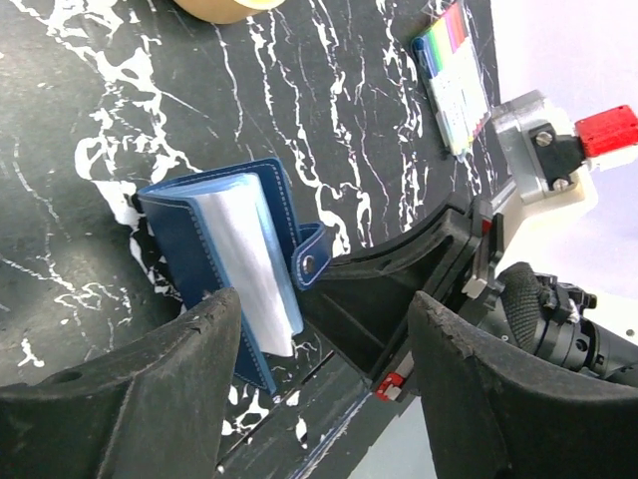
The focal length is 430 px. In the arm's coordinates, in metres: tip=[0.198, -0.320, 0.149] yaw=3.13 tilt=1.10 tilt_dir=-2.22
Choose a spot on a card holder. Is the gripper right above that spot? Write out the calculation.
Card holder: pixel (207, 235)
Where the gripper would land: (140, 262)
Offset right in the picture ≈ 0.001 m
Offset up in the picture ≈ 0.018 m
Picture right, in the arm's axes = (cos(yaw), sin(yaw)) = (cos(3.13), sin(3.13)) = (-1.000, 0.012)
Picture up, in the arm's axes = (-sin(yaw), cos(yaw)) = (-0.012, -1.000)
Move = offset right × picture right + offset up × picture up = 0.001 × (-1.000, 0.012) + 0.018 × (-0.012, -1.000) = (-0.001, -0.018) m
Goal = tip + move = (0.198, -0.320) + (-0.001, -0.018) = (0.197, -0.338) m
Distance to move = √((-0.001)² + (-0.018)²) = 0.018 m
Lined up (within 0.02 m)? 0.018 < 0.02, so yes
